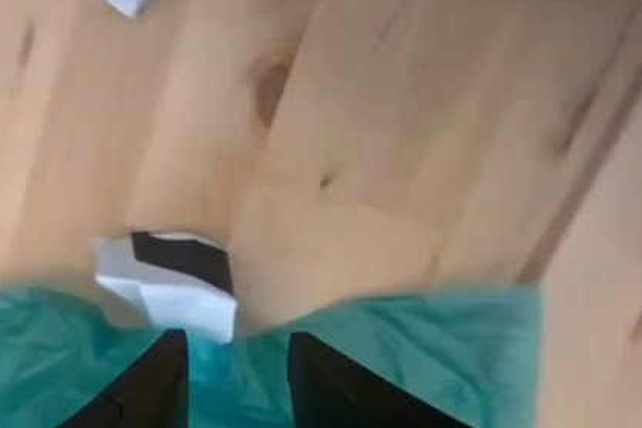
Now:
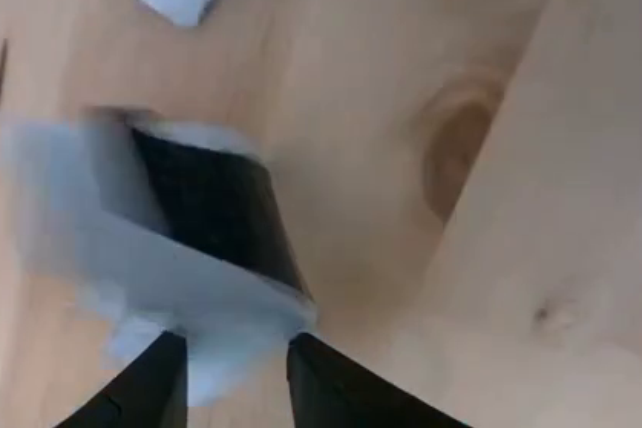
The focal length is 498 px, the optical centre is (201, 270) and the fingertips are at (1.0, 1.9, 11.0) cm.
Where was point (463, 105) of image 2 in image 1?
[276, 63]
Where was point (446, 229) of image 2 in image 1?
[269, 131]
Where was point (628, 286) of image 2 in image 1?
[369, 168]
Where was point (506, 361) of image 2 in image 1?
[306, 210]
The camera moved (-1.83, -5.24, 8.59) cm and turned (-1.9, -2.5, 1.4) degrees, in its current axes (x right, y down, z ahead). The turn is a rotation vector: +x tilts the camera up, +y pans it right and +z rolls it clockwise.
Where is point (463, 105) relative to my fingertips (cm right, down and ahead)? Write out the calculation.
Match in image 1: (276, 63)
Lens distortion: small
Corrected for the turn = (276, 63) rotated by (1.9, 2.5, -1.4) degrees = (294, 40)
Parallax in x = 294 - 463 = -169 px
Pixels from centre = 294 - 201 = 93 px
Depth = (focal length · move right - pixels from centre · move ahead) / parallax = (498 · (-1.83) - 93 · 8.59) / (-169) = (-911.34 - 798.87) / (-169) = -1710.21 / (-169) = 10.1 cm
Right of the camera = (x - centre x) · depth / focal length = (463 - 201) · 10.1 / 498 = 5.3 cm
Down from the camera = (y - centre y) · depth / focal length = (105 - 270) · 10.1 / 498 = -3.3 cm
From the fingertips = (right, down, depth) - fingertips = (5.3, -3.3, 10.1) - (1.0, 1.9, 11.0) = (4.3, -5.2, -0.9) cm
If I closed now, would that point be between the fingertips? no
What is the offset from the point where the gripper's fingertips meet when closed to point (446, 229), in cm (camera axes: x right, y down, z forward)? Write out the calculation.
Match in image 1: (269, 131)
Lens distortion: small
Corrected for the turn = (269, 131) rotated by (1.9, 2.5, -1.4) degrees = (288, 110)
Parallax in x = 288 - 446 = -158 px
Pixels from centre = 288 - 201 = 87 px
Depth = (focal length · move right - pixels from centre · move ahead) / parallax = (498 · (-1.83) - 87 · 8.59) / (-158) = (-911.34 - 747.33) / (-158) = -1658.67 / (-158) = 10.5 cm
Right of the camera = (x - centre x) · depth / focal length = (446 - 201) · 10.5 / 498 = 5.2 cm
Down from the camera = (y - centre y) · depth / focal length = (229 - 270) · 10.5 / 498 = -0.9 cm
From the fingertips = (right, down, depth) - fingertips = (5.2, -0.9, 10.5) - (1.0, 1.9, 11.0) = (4.2, -2.8, -0.5) cm
If I closed now, would that point be between the fingertips? no
